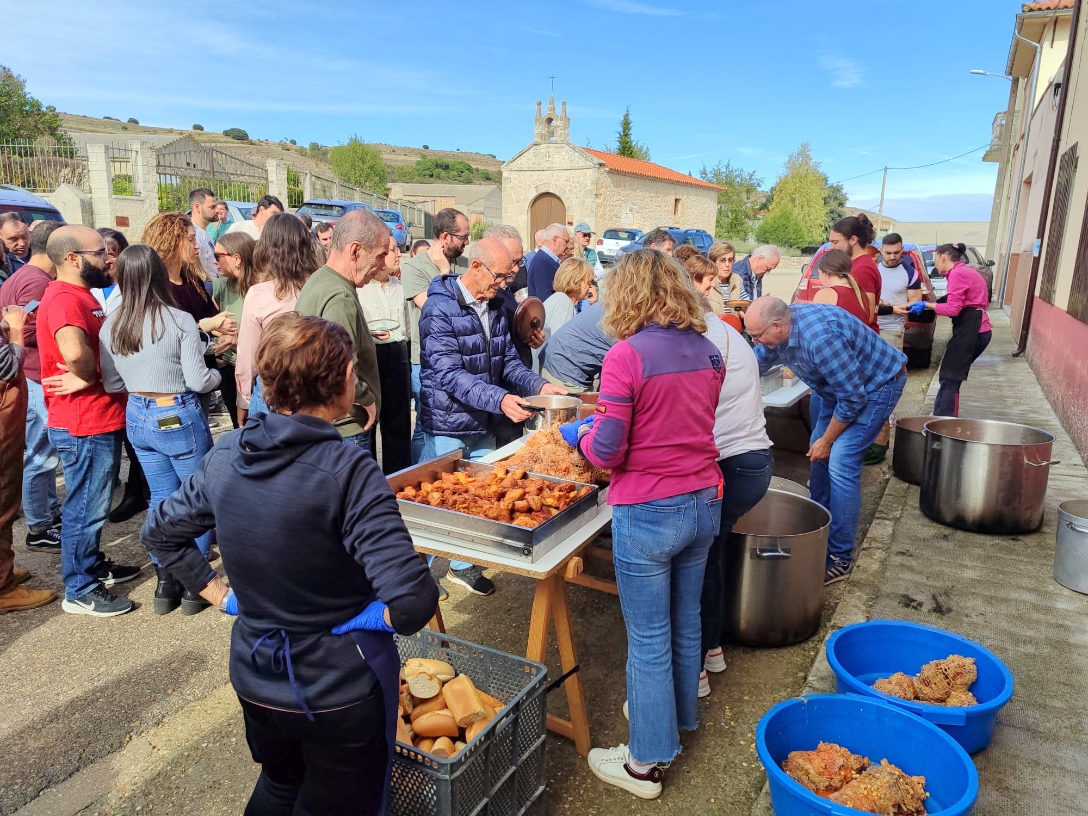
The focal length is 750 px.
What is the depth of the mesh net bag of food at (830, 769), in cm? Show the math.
Endpoints: (781, 767), (869, 763)
True span ~ 27.8 cm
Apparent span = sqrt((869 - 781)**2 + (767 - 763)**2) = 88 px
Distance = focal length * true span / apparent span = 750 * 27.8 / 88 = 236.9 cm
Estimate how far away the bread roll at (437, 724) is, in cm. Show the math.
Endpoints: (411, 726), (458, 726)
True span ~ 14.5 cm
Apparent span = 458 - 411 = 47 px
Distance = focal length * true span / apparent span = 750 * 14.5 / 47 = 231.4 cm
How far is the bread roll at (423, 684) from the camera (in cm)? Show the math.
Endpoints: (406, 683), (441, 683)
True span ~ 11.4 cm
Apparent span = 441 - 406 = 35 px
Distance = focal length * true span / apparent span = 750 * 11.4 / 35 = 244.3 cm
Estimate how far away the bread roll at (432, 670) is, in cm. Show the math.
Endpoints: (402, 668), (455, 671)
True span ~ 18.2 cm
Apparent span = sqrt((455 - 402)**2 + (671 - 668)**2) = 53 px
Distance = focal length * true span / apparent span = 750 * 18.2 / 53 = 257.5 cm
